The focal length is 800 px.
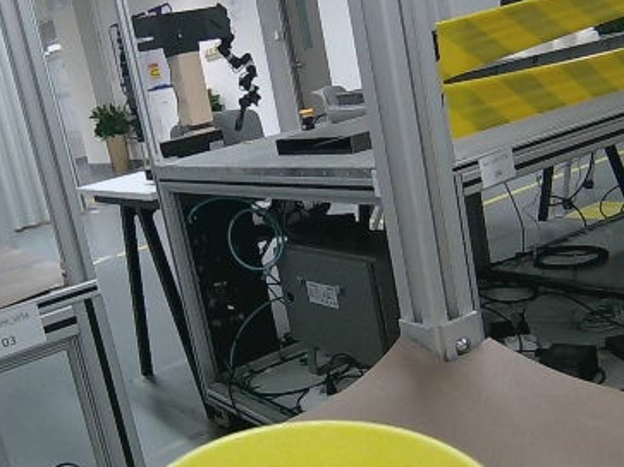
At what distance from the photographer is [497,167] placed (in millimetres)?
1381

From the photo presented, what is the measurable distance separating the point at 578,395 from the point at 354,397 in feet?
0.375

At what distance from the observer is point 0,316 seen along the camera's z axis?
0.925 m

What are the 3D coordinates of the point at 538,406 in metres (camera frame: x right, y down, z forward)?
(0.111, 0.085, 0.398)

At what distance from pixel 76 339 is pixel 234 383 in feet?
4.987

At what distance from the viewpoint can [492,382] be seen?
0.428 m

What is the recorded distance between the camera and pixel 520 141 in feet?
4.640

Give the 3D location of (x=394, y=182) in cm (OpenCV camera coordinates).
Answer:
(4.5, -2.8, 44.1)

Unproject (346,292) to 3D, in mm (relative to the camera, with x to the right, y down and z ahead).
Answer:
(90, 157, 2116)

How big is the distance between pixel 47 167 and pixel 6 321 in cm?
19.2

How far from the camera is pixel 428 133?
1.418ft

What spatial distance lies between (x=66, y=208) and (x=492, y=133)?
82.2cm

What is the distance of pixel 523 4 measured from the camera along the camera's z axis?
56.63 inches

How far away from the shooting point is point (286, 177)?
171.2 cm

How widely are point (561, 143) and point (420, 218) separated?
43.87 inches

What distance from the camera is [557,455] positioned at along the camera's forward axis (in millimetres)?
353

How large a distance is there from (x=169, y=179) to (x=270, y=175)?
0.572 meters

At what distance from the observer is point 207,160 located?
2192 mm
